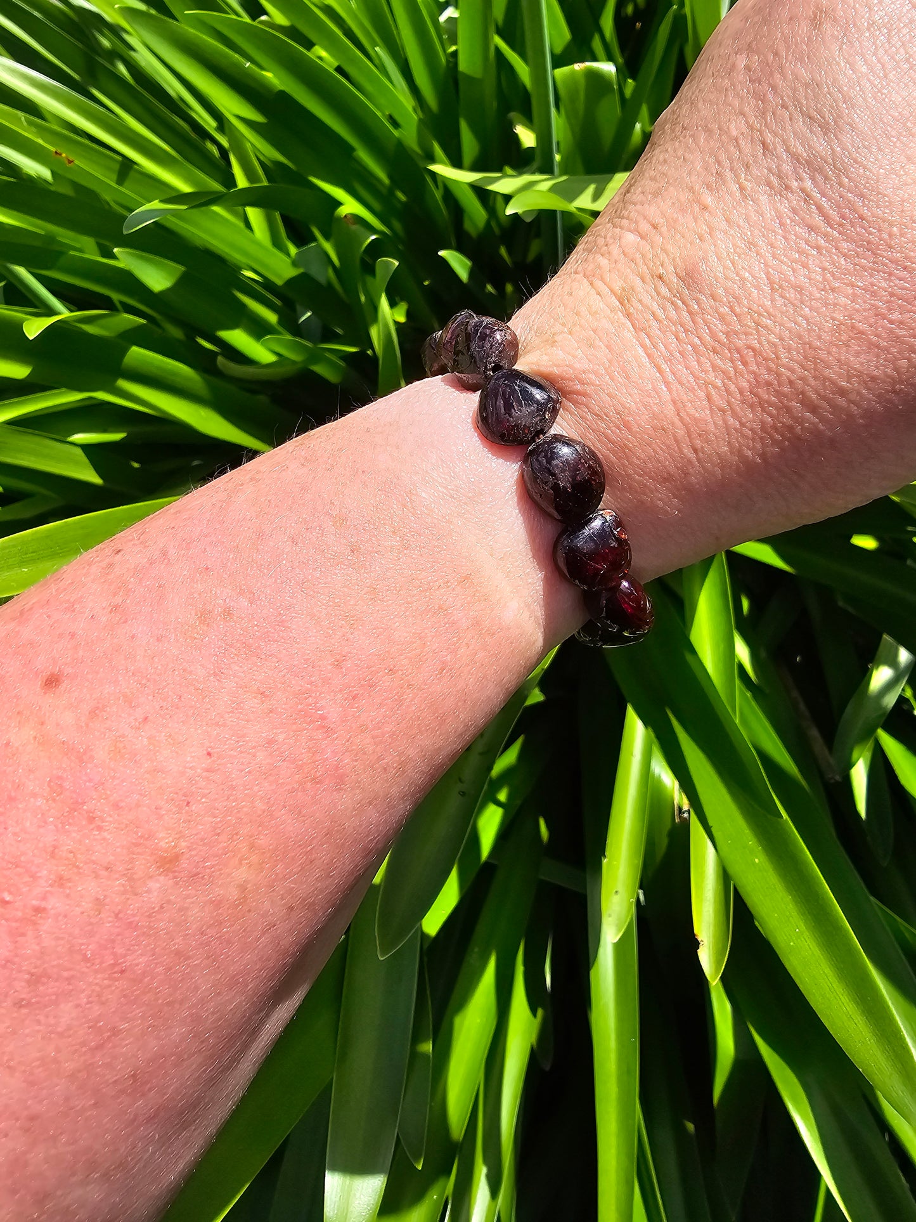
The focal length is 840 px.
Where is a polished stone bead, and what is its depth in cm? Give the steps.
Position in the image: (516, 408)
Edges: (478, 422), (558, 392)
Apparent span = sqrt((558 - 478)^2 + (422 - 392)^2) = 85 px
True span: about 1.6 cm
Distance from the camera = focal length * true span / apparent span = 840 * 1.6 / 85 = 15.8 cm
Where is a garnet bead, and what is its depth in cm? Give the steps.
Position in the image: (563, 477)
Edges: (536, 441), (591, 512)
Apparent span = sqrt((591 - 536)^2 + (512 - 441)^2) = 90 px
True span: about 1.6 cm
Distance from the camera = focal length * true span / apparent span = 840 * 1.6 / 90 = 14.9 cm
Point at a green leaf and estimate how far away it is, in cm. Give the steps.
Position in the image: (724, 677)
Edges: (710, 981), (714, 556)
Apparent span = sqrt((714 - 710)^2 + (981 - 556)^2) = 425 px
True span: about 10.7 cm
Distance from the camera = focal length * true span / apparent span = 840 * 10.7 / 425 = 21.1 cm
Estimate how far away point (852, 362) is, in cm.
14.7
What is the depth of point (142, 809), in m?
0.127
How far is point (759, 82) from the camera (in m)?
0.154
